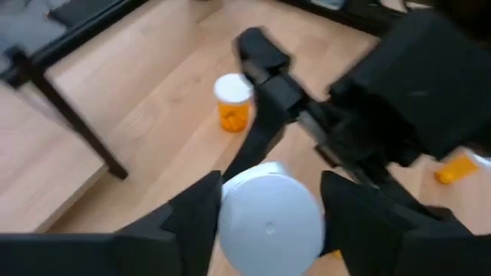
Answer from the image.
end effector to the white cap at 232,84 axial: 7.6 in
